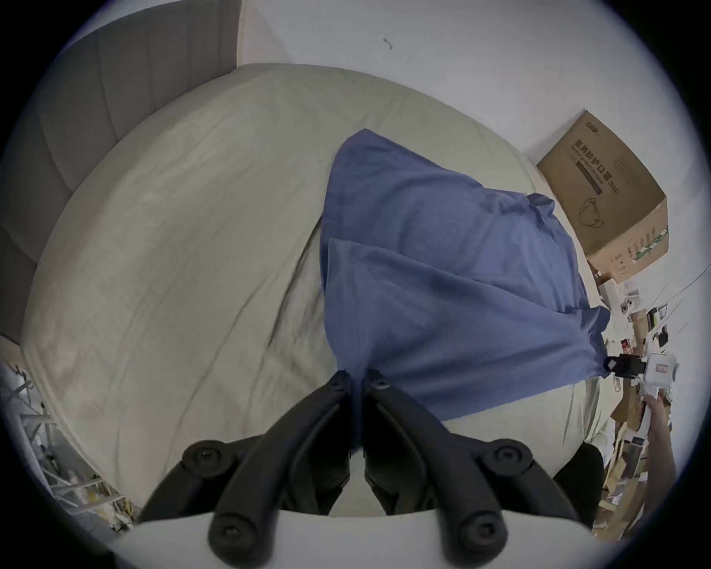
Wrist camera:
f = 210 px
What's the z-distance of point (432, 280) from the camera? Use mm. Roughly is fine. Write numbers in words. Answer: two hundred millimetres
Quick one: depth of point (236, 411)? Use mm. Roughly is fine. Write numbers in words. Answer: one hundred twenty-one millimetres
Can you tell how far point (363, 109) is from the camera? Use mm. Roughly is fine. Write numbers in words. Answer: three hundred forty-five millimetres
